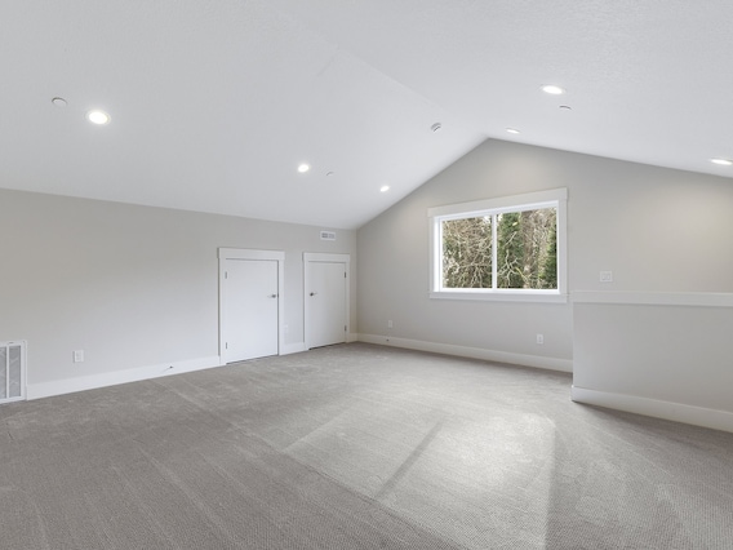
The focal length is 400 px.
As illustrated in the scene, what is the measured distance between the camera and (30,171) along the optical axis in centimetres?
373

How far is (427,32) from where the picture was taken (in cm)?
245

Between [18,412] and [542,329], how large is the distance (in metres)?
5.83

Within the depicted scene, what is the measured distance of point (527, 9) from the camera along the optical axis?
1909mm

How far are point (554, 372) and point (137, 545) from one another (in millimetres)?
4739

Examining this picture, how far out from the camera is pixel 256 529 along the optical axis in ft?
6.30

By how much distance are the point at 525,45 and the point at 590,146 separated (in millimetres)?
2608

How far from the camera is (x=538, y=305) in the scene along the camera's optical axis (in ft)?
17.7

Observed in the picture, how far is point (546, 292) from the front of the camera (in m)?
5.44

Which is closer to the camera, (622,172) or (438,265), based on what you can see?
(622,172)

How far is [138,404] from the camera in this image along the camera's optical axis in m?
3.80

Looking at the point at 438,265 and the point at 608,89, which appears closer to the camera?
the point at 608,89

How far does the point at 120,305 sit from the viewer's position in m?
4.59

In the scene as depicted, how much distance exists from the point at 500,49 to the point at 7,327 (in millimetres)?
4970

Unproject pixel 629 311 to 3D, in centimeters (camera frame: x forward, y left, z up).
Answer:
(368, -234, -33)

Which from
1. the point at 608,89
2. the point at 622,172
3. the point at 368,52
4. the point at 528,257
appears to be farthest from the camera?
the point at 528,257

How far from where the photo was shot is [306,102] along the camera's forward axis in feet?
12.6

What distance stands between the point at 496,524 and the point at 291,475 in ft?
3.91

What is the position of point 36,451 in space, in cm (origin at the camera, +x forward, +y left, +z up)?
(277, 236, -126)

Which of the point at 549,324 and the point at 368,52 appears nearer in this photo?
the point at 368,52

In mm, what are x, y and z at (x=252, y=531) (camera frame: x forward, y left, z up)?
(1910, 552, -1234)

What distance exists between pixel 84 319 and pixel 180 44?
3.17m

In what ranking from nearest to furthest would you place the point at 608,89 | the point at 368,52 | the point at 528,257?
1. the point at 608,89
2. the point at 368,52
3. the point at 528,257
